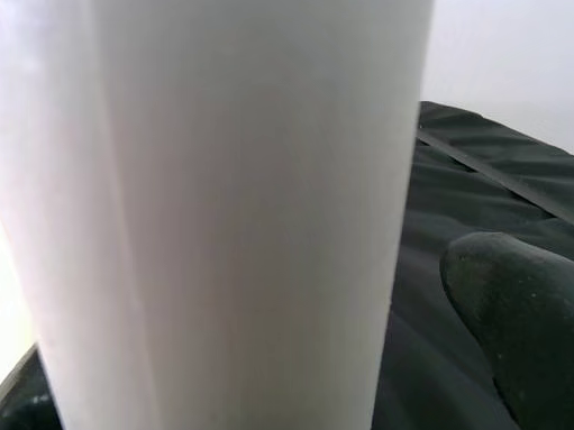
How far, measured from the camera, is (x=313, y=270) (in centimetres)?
6.0

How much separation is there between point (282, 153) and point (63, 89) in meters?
0.025

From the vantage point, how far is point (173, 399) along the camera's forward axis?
0.208 feet

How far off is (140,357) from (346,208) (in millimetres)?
35

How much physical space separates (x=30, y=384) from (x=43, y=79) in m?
0.042

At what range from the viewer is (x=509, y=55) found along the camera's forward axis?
488mm

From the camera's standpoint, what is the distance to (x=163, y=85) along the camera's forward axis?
49mm

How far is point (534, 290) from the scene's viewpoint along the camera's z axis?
0.073 m

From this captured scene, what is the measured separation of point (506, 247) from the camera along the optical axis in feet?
0.283

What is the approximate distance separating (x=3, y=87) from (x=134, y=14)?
19mm

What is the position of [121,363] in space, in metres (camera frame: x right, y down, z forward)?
(-0.023, 0.021, 0.062)

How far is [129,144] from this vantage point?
5.2 cm

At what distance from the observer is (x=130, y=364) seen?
0.062 meters

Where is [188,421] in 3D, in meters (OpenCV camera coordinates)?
(-0.014, 0.030, 0.065)

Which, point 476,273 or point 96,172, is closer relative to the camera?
point 96,172

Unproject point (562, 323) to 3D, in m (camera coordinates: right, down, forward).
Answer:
(0.041, 0.016, 0.067)

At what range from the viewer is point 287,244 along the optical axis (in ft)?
0.188

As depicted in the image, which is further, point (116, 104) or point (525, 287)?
point (525, 287)

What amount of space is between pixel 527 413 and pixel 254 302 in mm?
48

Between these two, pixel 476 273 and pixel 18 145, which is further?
pixel 476 273
